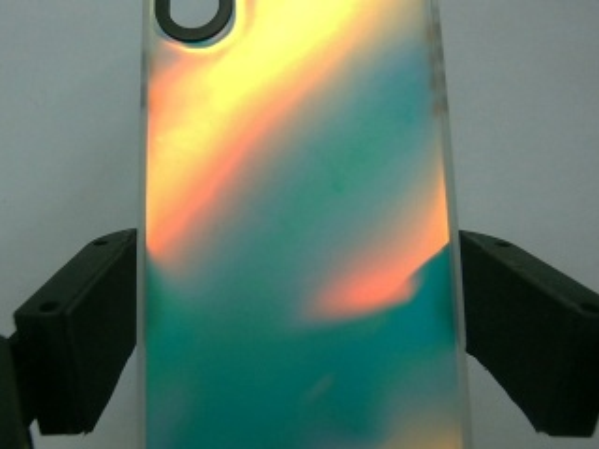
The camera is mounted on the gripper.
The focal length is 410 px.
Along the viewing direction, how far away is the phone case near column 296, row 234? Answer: 0.084 m
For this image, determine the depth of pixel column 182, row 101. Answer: 0.084 m
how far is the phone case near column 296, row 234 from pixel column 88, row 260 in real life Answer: 0.042 m
